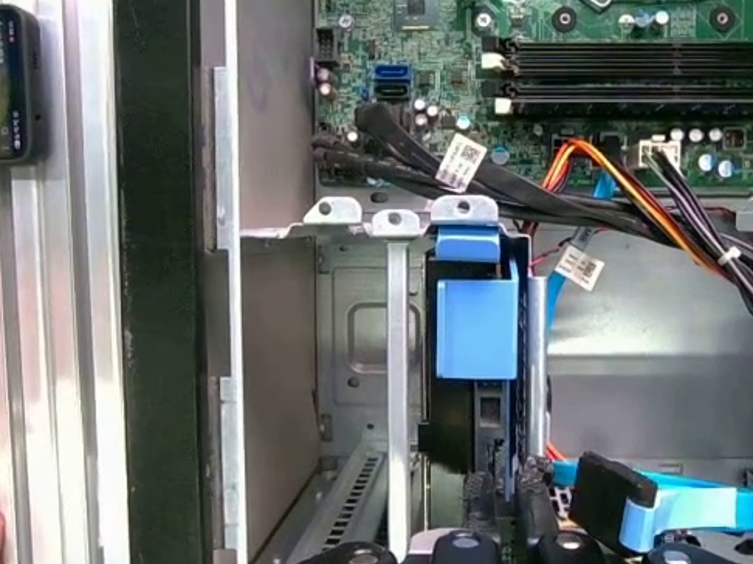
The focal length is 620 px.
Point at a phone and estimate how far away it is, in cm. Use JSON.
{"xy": [8, 120], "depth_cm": 30.7}
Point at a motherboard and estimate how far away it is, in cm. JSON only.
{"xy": [524, 14], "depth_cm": 29.2}
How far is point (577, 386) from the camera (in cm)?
31.8
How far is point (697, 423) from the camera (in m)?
0.32
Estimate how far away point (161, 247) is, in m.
0.14
